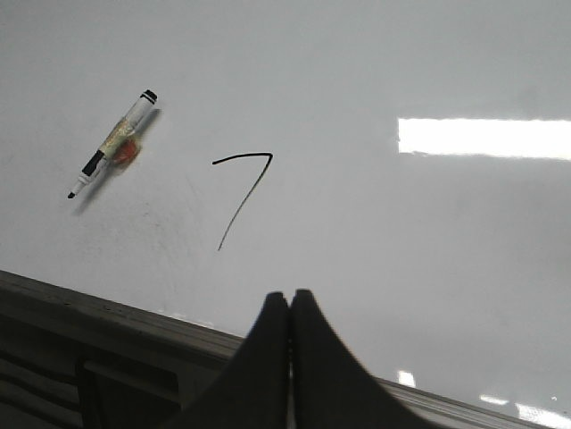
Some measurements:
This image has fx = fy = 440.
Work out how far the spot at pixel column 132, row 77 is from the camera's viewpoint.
50.5 centimetres from the camera.

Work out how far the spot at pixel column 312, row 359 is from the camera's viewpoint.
7.9 centimetres from the camera.

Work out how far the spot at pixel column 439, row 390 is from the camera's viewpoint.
29.4 centimetres from the camera.

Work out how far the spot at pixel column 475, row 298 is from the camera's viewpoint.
30.7 centimetres from the camera.

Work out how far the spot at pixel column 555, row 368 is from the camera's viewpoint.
27.7 centimetres from the camera.

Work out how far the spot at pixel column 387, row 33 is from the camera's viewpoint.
41.4 centimetres from the camera.

